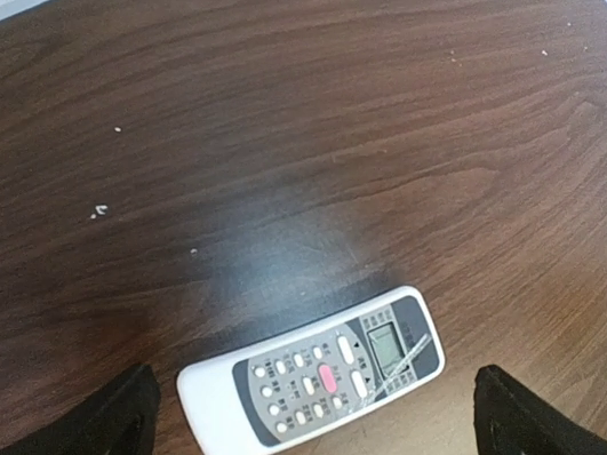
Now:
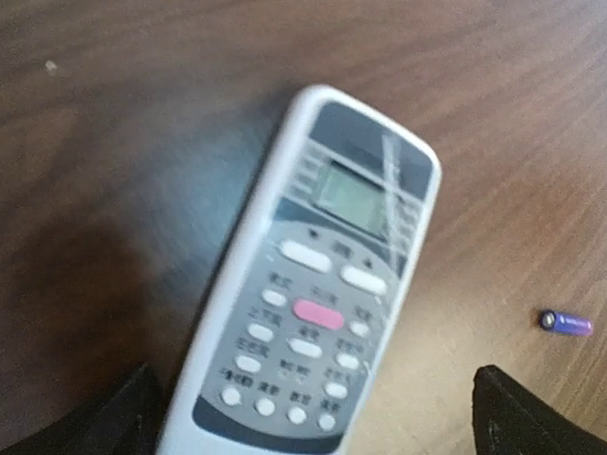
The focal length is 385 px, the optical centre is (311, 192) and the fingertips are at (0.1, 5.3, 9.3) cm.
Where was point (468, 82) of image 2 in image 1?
[469, 247]
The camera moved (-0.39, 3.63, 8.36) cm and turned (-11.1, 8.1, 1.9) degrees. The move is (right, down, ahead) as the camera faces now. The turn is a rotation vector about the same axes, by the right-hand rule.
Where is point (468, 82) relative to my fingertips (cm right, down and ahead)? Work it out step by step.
Same point in image 1: (469, 247)
Lens distortion: too large to triangulate
Estimated depth ≈ 16.2 cm
Right of the camera ≈ 7.2 cm
Down from the camera ≈ -5.0 cm
From the fingertips = (right, down, depth) - fingertips = (7.2, -5.0, 16.2) - (0.1, 5.3, 9.3) = (7.1, -10.3, 6.9) cm
Would closing now pinch that exact spot? no
